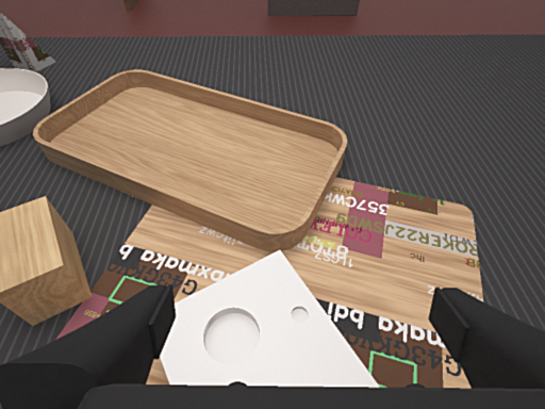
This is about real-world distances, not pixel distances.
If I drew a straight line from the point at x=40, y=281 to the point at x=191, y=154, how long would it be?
199 millimeters.
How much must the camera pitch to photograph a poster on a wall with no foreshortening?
49 deg.
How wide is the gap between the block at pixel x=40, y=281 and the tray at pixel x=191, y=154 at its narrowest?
62 millimeters.
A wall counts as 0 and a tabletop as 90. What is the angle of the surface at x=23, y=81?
19 deg.
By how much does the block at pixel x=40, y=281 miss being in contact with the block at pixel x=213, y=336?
65 millimeters.
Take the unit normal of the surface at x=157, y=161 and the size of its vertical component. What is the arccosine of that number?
0 deg.
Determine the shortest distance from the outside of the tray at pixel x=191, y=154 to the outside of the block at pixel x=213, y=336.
17 millimeters.
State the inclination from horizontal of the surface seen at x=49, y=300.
90 deg.
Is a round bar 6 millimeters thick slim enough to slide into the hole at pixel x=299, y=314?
Yes.
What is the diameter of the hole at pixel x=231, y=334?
38 millimeters.
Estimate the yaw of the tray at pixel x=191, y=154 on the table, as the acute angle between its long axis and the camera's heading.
65 deg.
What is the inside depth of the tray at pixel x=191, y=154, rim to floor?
23 millimeters.
